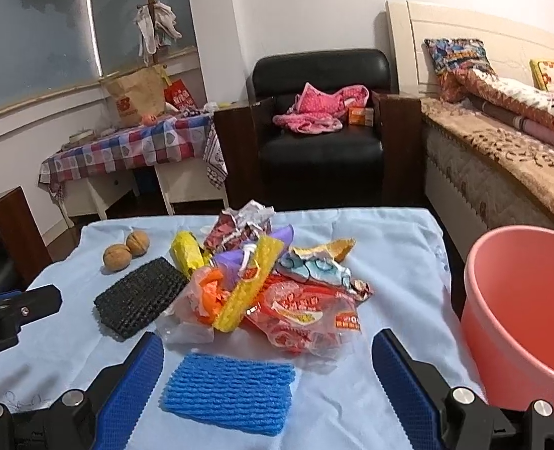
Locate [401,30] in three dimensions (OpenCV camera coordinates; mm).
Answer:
(734, -1173, 1466)

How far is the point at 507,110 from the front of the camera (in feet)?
2.875

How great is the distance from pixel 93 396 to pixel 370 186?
4.524ft

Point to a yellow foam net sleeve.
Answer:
(249, 286)

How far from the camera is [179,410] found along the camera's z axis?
0.601 ft

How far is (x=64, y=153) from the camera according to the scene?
5.238 ft

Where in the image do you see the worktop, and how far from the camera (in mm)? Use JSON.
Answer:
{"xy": [398, 253], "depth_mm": 316}

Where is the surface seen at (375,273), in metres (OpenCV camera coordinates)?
(0.099, 0.048, 0.296)

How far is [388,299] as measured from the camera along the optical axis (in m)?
0.261

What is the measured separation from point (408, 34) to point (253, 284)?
1898mm

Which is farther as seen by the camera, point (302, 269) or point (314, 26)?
point (314, 26)

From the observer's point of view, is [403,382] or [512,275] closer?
[403,382]

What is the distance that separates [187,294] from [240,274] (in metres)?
0.050

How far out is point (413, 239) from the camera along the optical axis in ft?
1.081

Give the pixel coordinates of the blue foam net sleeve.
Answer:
(228, 392)

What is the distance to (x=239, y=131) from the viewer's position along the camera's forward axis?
1346 mm

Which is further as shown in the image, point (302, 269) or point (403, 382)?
point (302, 269)

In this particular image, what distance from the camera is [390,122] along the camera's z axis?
1199mm

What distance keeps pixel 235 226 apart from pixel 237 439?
244 mm

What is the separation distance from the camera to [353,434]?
160 millimetres
